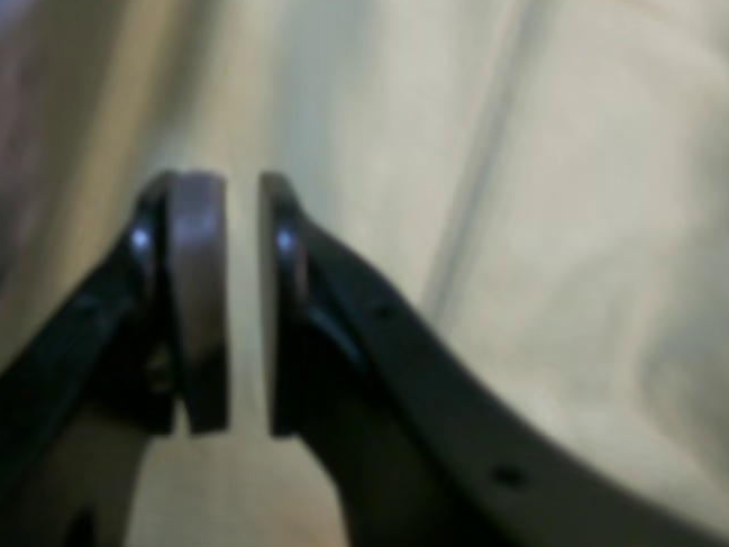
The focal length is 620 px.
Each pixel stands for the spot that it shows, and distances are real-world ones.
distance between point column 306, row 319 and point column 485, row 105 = 18 centimeters.
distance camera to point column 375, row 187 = 22 centimeters.
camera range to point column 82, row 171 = 18 centimeters.
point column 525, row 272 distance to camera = 25 centimeters.
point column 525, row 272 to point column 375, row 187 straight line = 7 centimeters.
